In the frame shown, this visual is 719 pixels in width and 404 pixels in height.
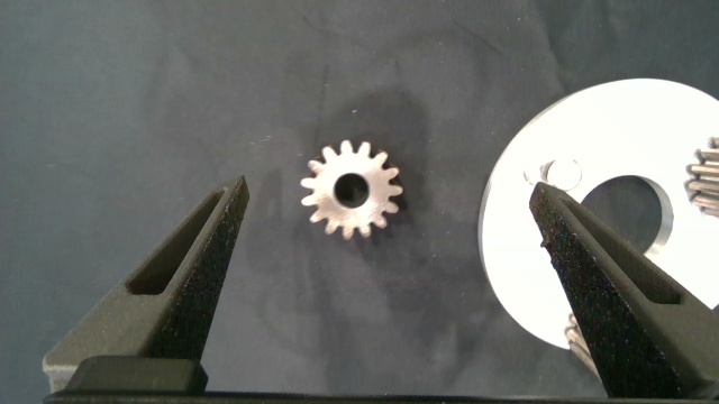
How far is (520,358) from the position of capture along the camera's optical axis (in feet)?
0.66

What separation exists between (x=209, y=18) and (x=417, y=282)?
16.1 cm

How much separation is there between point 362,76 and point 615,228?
149 millimetres

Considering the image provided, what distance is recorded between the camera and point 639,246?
0.19 m

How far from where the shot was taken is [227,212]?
0.350 ft

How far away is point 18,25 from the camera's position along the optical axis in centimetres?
16.3

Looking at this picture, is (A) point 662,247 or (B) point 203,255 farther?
(A) point 662,247

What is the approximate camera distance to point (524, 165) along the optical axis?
171 mm

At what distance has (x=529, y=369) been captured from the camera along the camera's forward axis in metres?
0.20

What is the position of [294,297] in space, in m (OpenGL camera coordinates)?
(-0.034, -0.051, -0.191)

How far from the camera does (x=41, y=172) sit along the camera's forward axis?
17.6 cm

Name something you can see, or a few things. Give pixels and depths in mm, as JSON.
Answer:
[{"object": "bare pin", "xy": [558, 174], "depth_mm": 147}]

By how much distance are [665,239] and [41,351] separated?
332mm

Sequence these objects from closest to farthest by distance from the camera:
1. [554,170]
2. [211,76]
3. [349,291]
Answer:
[554,170]
[211,76]
[349,291]

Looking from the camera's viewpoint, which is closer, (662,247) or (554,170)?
(554,170)

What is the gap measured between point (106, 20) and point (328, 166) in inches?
4.79

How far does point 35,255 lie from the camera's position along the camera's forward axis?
0.18 m

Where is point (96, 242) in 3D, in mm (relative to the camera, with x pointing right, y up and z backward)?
(-133, -21, -183)
